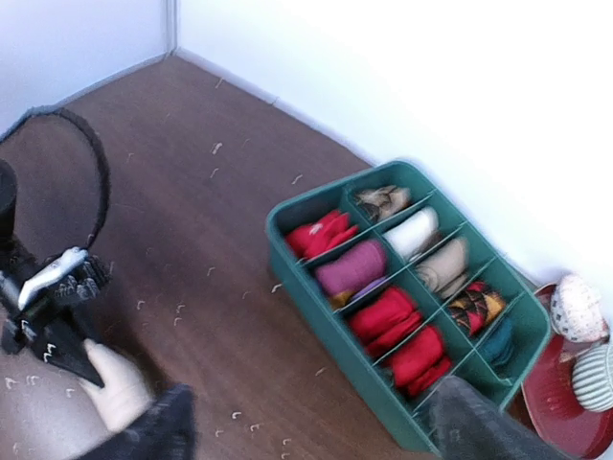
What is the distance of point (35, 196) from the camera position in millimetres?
370

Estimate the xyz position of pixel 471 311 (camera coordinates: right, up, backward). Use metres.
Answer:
(0.184, -0.096, -0.333)

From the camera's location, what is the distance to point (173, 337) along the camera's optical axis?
0.31m

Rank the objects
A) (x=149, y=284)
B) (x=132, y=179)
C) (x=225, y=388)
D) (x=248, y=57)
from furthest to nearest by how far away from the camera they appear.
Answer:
(x=248, y=57)
(x=132, y=179)
(x=149, y=284)
(x=225, y=388)

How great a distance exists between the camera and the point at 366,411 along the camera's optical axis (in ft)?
1.00

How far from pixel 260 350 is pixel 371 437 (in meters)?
0.15

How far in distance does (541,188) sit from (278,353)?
42.8 cm

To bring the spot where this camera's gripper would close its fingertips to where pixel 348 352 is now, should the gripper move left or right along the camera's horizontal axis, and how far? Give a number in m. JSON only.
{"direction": "right", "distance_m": 0.033}

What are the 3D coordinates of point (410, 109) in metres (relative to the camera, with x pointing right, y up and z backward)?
(0.154, 0.182, -0.464)

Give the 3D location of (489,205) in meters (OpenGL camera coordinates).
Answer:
(0.288, 0.035, -0.469)

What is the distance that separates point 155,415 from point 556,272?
600 millimetres

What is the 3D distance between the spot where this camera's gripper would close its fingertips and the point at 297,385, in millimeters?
246

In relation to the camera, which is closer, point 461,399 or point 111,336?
point 461,399

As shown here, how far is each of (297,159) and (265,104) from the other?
0.542 ft

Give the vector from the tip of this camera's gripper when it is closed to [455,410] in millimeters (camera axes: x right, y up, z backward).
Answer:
(42, 0, 11)

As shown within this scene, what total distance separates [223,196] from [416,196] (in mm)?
268

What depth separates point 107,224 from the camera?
37.5cm

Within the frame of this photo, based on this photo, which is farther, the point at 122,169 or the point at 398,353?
the point at 122,169

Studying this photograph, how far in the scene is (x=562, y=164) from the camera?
35.6 centimetres

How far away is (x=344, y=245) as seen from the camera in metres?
0.35

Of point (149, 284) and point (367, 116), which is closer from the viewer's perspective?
point (149, 284)

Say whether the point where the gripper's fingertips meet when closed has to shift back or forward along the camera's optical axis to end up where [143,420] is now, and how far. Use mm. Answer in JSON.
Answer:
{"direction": "back", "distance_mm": 26}

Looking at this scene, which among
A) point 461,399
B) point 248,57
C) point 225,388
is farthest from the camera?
point 248,57

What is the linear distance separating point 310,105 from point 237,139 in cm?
15.5

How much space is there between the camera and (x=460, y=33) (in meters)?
0.35

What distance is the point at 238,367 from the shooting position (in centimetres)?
31.1

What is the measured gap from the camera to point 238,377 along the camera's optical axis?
0.31 meters
